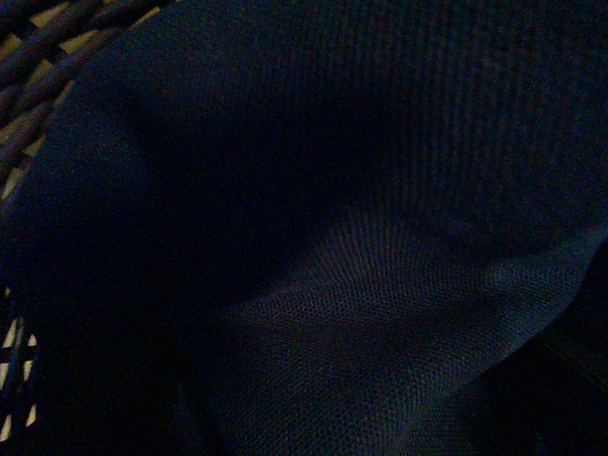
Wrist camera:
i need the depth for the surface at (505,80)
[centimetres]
6

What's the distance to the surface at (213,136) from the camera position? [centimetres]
8

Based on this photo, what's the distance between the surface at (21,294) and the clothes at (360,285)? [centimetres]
8

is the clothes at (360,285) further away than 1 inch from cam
Yes

